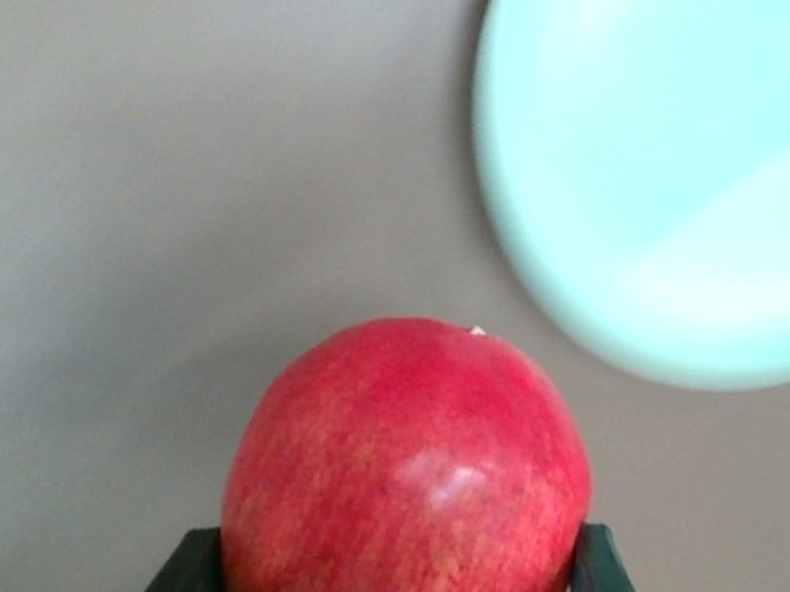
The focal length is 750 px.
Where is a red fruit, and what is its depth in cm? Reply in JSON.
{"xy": [410, 485], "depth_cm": 12.8}
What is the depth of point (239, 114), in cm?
26.9
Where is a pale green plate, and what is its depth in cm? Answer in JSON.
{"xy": [769, 39], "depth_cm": 28.2}
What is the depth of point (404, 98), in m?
0.28
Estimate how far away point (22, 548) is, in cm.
31.0
